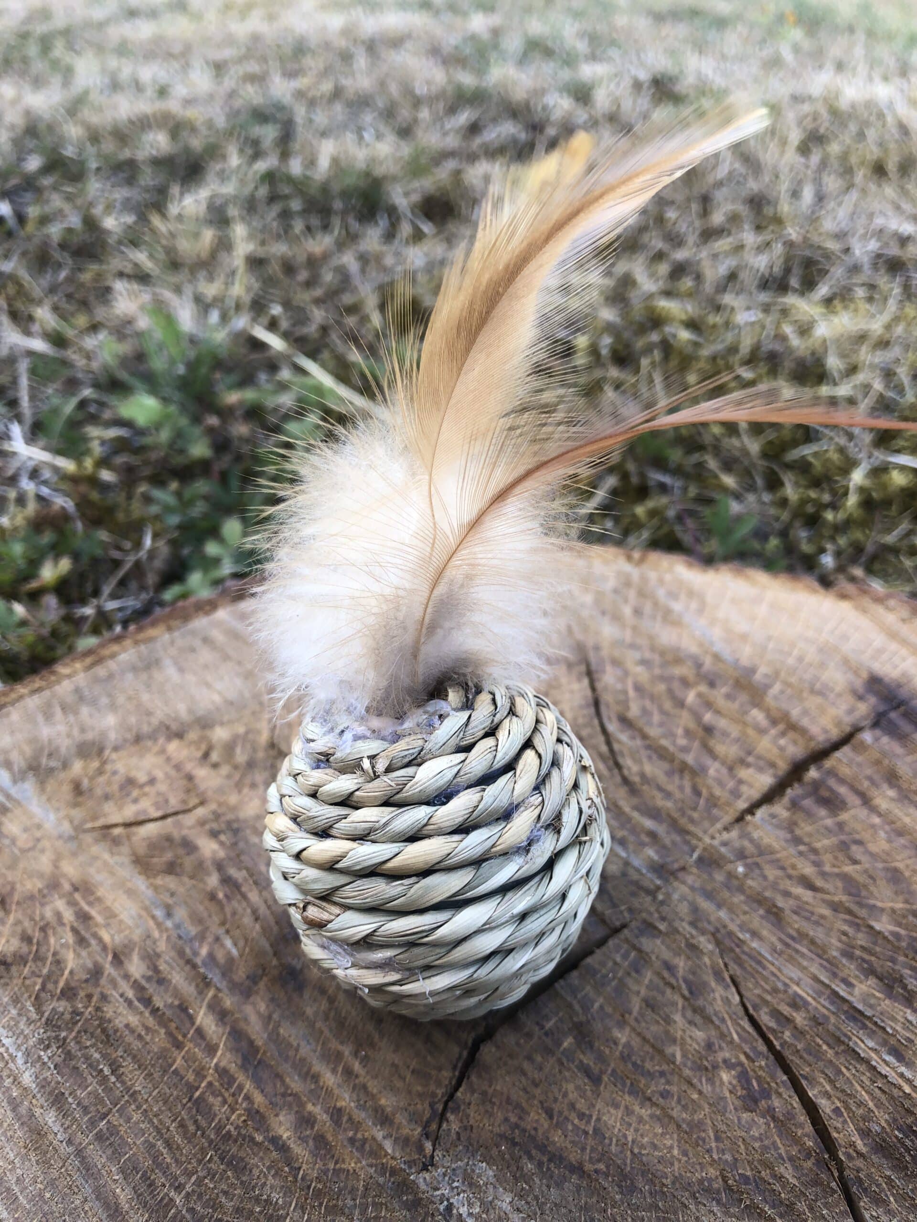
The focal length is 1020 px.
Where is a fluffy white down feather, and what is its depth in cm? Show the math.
Pixel: (388, 587)
Endpoints: (268, 570), (561, 609)
Size in pixels = √((561 − 268)² + (609 − 570)²) = 296 px
Actual size ≈ 4.8 cm
Depth = focal length × actual size ÷ size in pixels = 1020 × 4.8 ÷ 296 = 16.5 cm
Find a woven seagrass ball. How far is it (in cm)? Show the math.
Pixel: (440, 849)
Endpoints: (291, 915), (597, 781)
Size in pixels = √((597 − 291)² + (915 − 781)²) = 334 px
Actual size ≈ 4.9 cm
Depth = focal length × actual size ÷ size in pixels = 1020 × 4.9 ÷ 334 = 15.0 cm
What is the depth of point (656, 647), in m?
0.209
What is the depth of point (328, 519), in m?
0.165
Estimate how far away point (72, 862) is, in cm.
17.9
